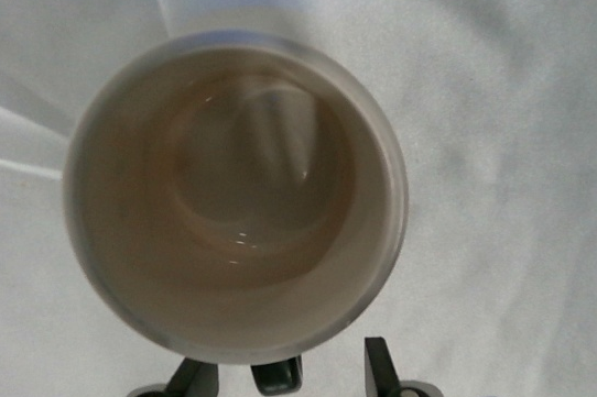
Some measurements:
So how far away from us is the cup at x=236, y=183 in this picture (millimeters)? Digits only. 194
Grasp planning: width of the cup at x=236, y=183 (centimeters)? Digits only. 10
